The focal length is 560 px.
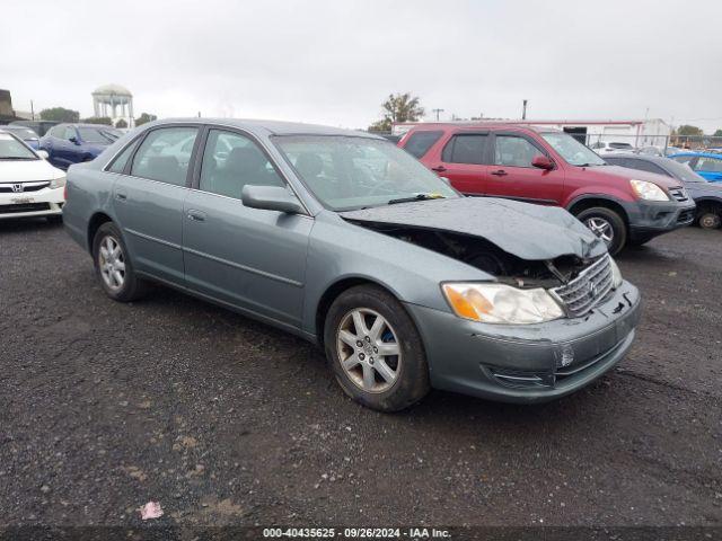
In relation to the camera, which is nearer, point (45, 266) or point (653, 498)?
point (653, 498)

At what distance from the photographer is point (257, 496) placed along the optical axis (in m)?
2.46

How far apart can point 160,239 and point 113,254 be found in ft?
2.80

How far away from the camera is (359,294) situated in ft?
10.0

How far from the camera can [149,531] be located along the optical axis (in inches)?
88.5

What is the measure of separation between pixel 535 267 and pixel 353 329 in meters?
1.09

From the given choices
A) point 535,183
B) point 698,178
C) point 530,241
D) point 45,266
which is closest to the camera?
point 530,241

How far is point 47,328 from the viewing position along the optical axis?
4.30 m

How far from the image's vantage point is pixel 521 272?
319 cm

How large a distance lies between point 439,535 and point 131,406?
1877 millimetres

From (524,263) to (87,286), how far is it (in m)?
4.19

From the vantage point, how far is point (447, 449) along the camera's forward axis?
9.33 ft

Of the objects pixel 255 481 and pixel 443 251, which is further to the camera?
pixel 443 251

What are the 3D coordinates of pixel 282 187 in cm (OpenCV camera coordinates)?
(-49, -52, 351)

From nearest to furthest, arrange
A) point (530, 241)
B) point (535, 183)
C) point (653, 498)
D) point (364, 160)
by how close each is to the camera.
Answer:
point (653, 498)
point (530, 241)
point (364, 160)
point (535, 183)

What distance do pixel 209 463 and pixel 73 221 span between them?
3.45 metres

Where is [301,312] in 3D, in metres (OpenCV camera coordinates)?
(-0.36, 0.26, 3.40)

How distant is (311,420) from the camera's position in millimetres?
3070

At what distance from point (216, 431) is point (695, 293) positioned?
5.17 metres

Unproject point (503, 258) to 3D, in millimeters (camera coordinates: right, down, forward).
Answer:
(810, -67, 3199)

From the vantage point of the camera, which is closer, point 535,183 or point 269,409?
point 269,409

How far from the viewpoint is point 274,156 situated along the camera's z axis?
369 cm

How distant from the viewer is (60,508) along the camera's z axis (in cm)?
235
